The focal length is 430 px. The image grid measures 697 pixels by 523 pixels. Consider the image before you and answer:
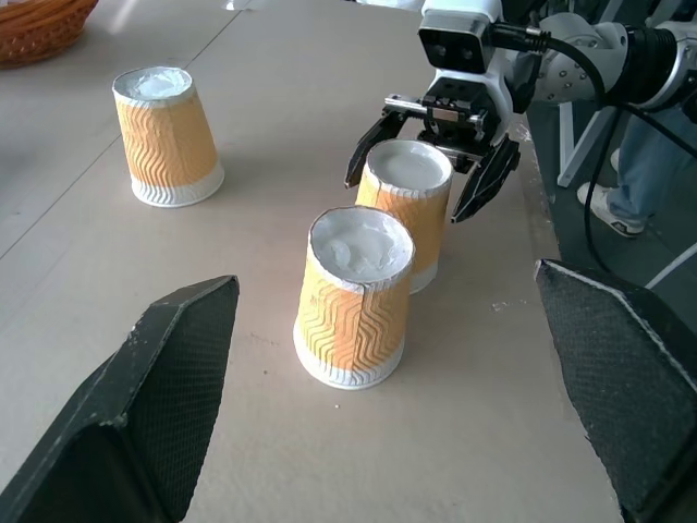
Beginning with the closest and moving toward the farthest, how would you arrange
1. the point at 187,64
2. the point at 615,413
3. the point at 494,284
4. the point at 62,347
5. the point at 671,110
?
the point at 615,413 → the point at 62,347 → the point at 494,284 → the point at 671,110 → the point at 187,64

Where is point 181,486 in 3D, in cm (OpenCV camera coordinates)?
(-2.7, 3.6, 6.9)

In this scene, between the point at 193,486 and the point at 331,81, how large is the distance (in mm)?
487

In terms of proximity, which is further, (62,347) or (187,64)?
(187,64)

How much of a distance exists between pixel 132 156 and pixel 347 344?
0.22 m

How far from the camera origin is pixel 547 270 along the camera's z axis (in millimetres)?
98

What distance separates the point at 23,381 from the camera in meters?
0.24

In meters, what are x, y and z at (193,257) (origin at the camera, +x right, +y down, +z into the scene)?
(-0.111, -0.004, 0.308)

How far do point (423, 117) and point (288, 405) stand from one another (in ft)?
0.69

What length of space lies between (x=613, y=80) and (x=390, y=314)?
0.939ft

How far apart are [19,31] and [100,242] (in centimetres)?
27.0

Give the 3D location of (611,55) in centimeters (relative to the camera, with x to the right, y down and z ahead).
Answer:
(20.4, -16.2, 33.0)

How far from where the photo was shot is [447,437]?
0.24m

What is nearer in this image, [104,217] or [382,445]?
[382,445]

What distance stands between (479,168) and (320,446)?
193 millimetres

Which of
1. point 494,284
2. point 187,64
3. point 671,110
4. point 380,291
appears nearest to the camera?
point 380,291

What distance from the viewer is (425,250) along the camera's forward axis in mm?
269

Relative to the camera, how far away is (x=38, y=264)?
0.29m

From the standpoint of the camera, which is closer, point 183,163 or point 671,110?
point 183,163

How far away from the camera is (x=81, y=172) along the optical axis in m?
0.36

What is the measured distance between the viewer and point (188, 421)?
0.236ft

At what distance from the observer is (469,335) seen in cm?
28.2

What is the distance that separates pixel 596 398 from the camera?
0.256 ft
